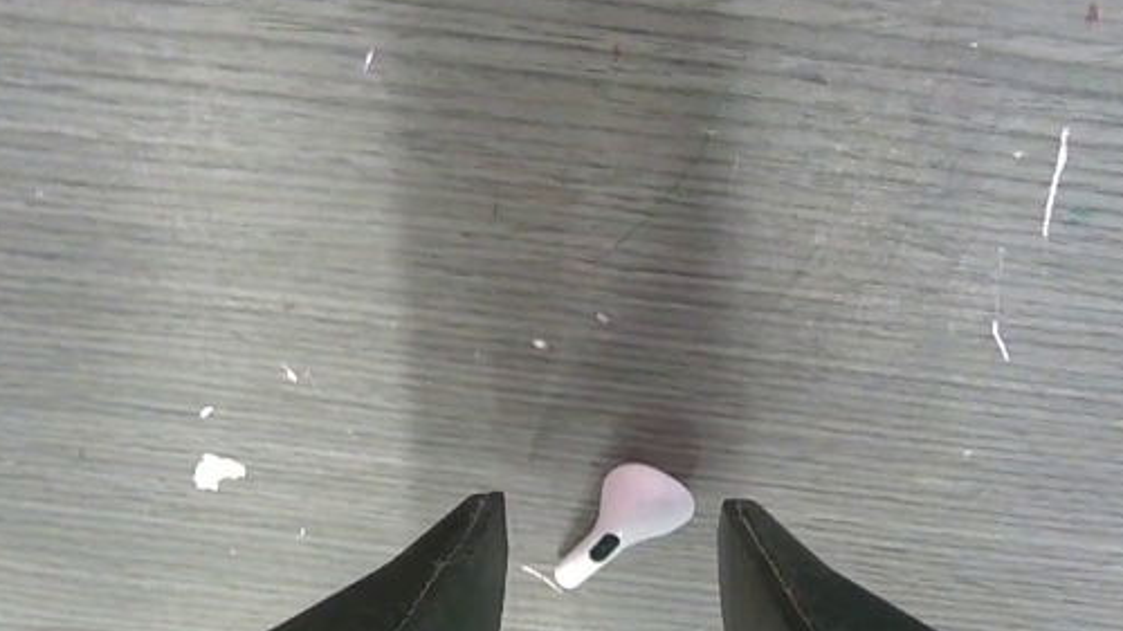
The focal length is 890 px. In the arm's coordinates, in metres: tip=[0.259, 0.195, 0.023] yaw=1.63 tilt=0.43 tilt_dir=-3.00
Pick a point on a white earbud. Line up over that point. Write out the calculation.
White earbud: at (627, 519)
Spot straight below the gripper: (613, 489)
Gap right in the picture: about 0.003 m
Gap up in the picture: about -0.006 m
Picture right, in the arm's axes = (cos(yaw), sin(yaw)) = (cos(1.63), sin(1.63)) = (-0.059, 0.998)
Picture up, in the arm's axes = (-sin(yaw), cos(yaw)) = (-0.998, -0.059)
Move = gap right * picture right + gap up * picture up = 0.003 * (-0.059, 0.998) + (-0.006) * (-0.998, -0.059) = (0.006, 0.003) m
New position = tip + move = (0.259, 0.195) + (0.006, 0.003) = (0.265, 0.198) m
Length of the move = sqrt(0.006^2 + 0.003^2) = 0.007 m
Lined up already (within 0.02 m)? 0.007 < 0.02, so yes
